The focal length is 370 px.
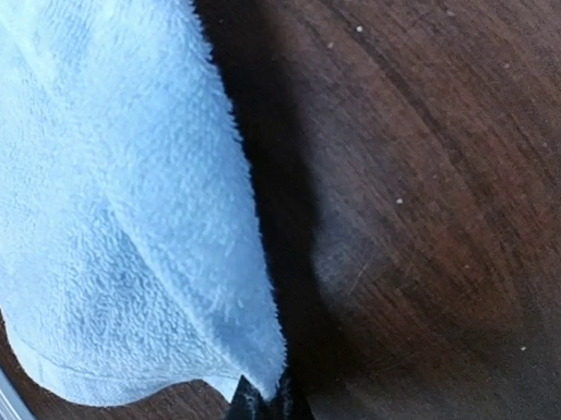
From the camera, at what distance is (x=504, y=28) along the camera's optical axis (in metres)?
0.058

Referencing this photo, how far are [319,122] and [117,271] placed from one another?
57 mm

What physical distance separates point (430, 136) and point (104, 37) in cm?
7.0

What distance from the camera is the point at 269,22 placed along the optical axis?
75mm

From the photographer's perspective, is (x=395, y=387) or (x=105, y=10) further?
(x=395, y=387)

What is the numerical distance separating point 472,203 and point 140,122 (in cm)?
6.8

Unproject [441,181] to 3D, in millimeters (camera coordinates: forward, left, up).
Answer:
(70, -33, 5)

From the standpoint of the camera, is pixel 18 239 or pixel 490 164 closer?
pixel 490 164

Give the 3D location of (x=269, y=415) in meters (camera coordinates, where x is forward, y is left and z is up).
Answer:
(0.075, 0.002, -0.046)

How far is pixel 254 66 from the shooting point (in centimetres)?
7.9

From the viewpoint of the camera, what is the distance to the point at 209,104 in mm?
68

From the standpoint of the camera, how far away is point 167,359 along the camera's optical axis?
0.261ft

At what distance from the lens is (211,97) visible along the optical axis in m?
0.068

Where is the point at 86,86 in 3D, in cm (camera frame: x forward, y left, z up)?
(6.8, 4.1, 2.6)

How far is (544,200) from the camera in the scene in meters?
0.063

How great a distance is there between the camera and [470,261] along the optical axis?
0.072 m

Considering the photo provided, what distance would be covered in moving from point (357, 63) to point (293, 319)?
0.203 ft

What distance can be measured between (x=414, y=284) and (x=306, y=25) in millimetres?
61

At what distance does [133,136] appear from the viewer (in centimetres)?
6.7

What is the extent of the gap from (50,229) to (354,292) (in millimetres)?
82

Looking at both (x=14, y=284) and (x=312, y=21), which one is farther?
(x=14, y=284)
